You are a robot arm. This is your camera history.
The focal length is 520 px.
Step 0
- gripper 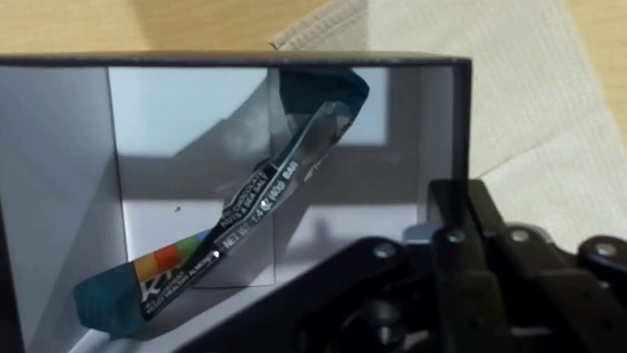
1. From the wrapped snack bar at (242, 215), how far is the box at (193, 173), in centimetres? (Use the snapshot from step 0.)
6.4 cm
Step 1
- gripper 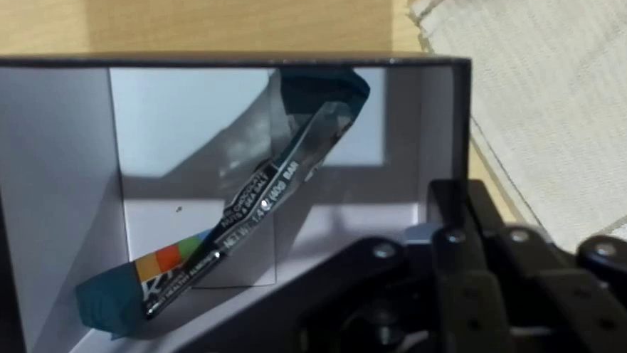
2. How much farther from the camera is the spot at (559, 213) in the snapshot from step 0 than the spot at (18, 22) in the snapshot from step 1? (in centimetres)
8.8 cm
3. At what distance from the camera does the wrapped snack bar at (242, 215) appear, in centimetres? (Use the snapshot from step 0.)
21.0 cm
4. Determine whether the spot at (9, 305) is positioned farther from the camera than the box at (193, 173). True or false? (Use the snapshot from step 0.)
False
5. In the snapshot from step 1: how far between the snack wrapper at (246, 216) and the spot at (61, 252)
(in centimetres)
7.3 cm
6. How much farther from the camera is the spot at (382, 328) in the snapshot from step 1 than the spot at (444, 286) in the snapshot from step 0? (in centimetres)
2.3 cm
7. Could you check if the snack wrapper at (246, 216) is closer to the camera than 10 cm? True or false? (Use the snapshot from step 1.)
False
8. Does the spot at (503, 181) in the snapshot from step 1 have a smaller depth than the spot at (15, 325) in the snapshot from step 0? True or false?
False
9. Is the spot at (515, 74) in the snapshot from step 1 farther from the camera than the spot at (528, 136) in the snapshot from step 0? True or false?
False
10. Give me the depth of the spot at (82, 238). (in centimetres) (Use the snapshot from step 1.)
23.0 cm
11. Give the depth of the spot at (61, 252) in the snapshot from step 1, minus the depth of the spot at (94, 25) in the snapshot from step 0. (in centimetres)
-20.5 cm
